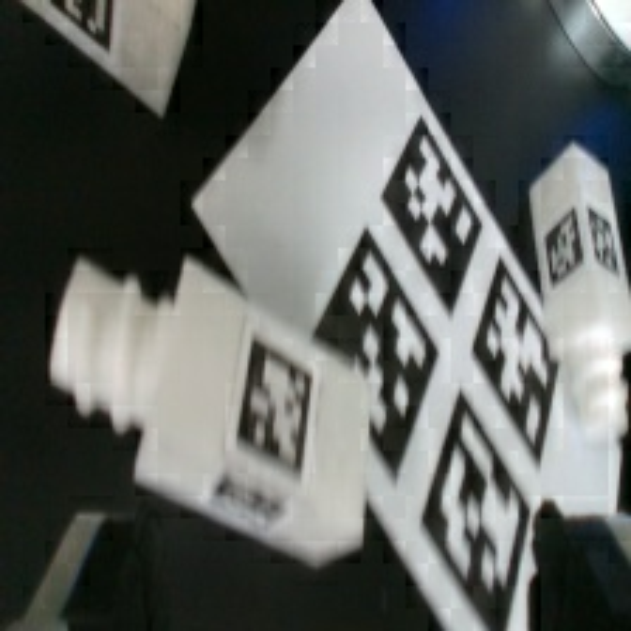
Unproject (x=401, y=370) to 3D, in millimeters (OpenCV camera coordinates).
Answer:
(35, 15, 192)

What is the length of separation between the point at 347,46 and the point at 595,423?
165mm

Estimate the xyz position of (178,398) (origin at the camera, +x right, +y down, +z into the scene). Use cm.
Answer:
(-3.7, 1.3, 11.6)

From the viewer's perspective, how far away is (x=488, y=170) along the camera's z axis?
0.258 metres

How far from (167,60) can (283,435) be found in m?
0.084

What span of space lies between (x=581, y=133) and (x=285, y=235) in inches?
9.92

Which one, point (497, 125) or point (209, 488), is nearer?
point (209, 488)

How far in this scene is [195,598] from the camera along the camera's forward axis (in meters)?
0.134

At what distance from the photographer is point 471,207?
0.242 m

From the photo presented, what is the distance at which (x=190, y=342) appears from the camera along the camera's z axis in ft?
0.397

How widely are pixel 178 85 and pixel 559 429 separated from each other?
20.7 centimetres

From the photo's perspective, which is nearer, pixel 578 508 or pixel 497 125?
pixel 578 508

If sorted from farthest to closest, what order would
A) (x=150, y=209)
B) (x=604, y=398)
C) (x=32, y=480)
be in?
(x=604, y=398)
(x=150, y=209)
(x=32, y=480)

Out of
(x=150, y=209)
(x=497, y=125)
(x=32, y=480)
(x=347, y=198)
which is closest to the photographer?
(x=32, y=480)

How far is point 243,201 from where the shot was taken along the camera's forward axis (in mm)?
175

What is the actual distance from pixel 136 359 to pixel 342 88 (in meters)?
0.132

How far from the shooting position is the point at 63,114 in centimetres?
15.0

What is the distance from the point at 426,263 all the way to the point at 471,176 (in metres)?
0.055

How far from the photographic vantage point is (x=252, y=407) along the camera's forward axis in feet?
0.411

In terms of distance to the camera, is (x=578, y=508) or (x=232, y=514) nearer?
(x=232, y=514)

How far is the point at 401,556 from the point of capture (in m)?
0.171

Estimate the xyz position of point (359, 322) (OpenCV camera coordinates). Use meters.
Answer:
(0.017, 0.003, 0.187)

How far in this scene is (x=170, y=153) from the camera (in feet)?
0.541
